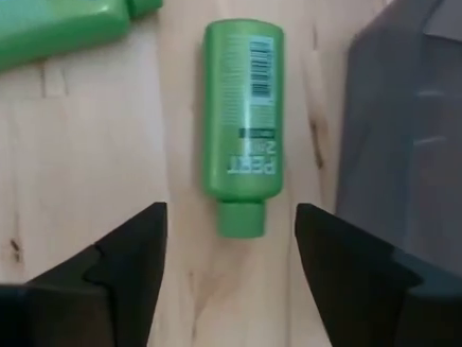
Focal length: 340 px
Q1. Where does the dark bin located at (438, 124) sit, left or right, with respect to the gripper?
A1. right

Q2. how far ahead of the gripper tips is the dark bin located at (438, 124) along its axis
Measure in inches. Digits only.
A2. 3.3

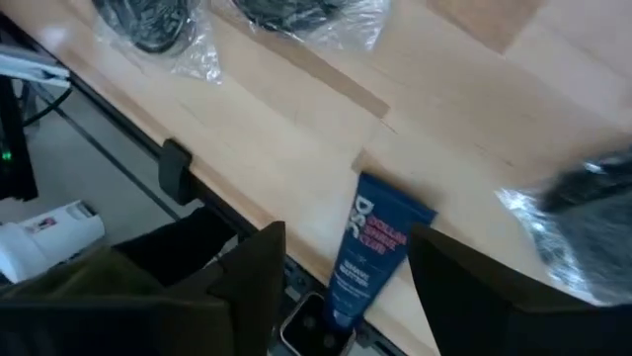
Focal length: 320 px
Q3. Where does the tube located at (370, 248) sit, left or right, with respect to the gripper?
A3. right

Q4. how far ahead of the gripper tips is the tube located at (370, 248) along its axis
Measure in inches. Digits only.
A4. 2.4

